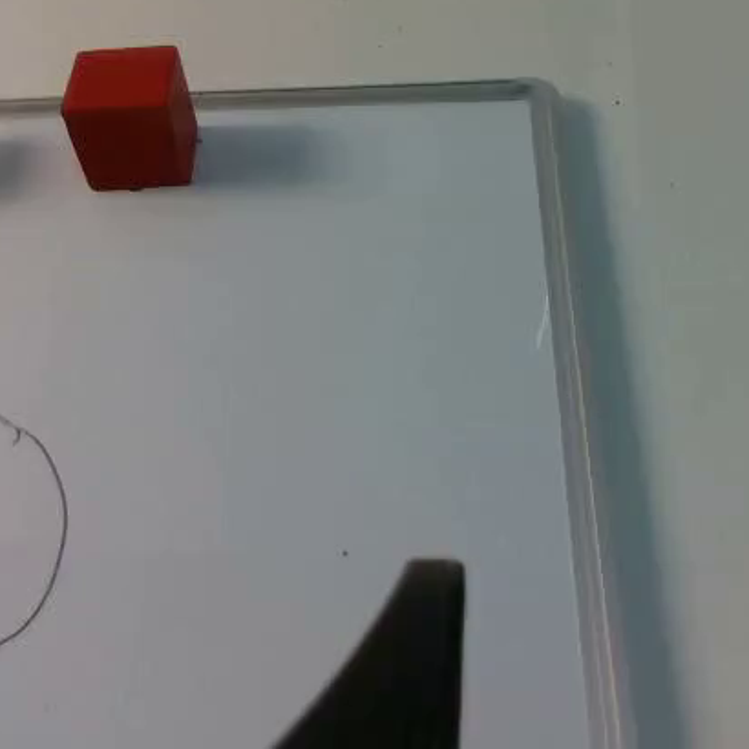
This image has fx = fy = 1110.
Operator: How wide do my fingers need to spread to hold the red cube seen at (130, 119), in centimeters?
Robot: 6 cm
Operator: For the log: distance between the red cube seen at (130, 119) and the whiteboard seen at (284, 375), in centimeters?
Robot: 15 cm
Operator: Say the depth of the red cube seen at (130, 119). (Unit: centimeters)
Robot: 52 cm
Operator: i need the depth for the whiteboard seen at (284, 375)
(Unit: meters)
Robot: 0.48 m
